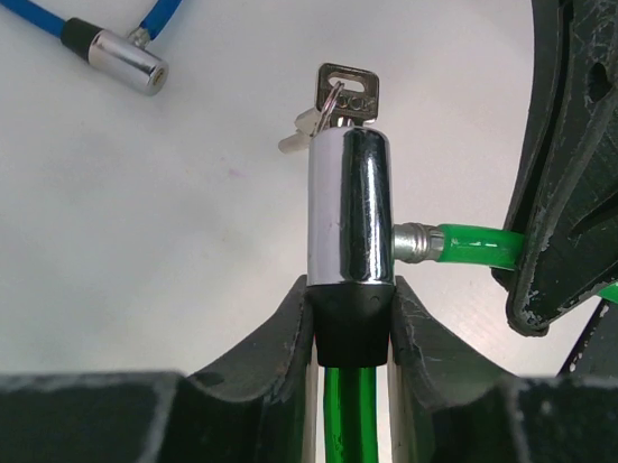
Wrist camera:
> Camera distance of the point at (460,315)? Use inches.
12.6
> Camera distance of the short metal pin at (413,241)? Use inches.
5.3
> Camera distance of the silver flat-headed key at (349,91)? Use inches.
5.5
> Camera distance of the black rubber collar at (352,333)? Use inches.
4.4
